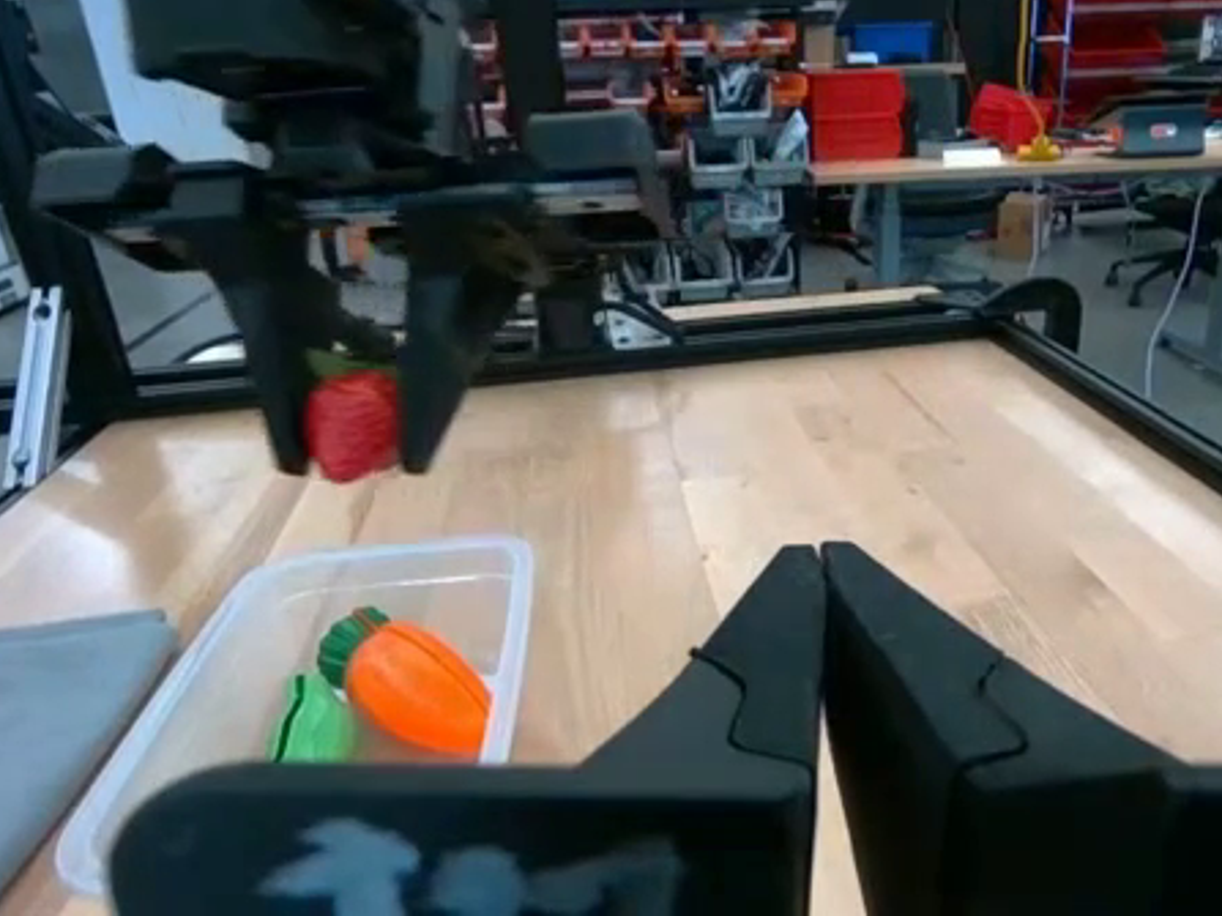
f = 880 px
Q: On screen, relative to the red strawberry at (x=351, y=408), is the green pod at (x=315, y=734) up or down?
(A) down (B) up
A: (A) down
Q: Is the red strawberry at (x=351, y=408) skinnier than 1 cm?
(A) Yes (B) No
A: (B) No
